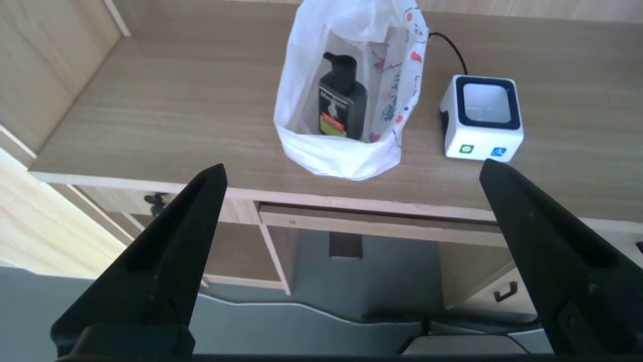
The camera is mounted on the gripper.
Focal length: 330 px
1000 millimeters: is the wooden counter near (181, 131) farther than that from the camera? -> No
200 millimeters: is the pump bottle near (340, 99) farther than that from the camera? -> Yes
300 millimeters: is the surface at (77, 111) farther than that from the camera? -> Yes
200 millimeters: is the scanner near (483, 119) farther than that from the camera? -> Yes
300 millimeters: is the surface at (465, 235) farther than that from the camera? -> Yes
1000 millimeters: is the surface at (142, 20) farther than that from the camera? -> No
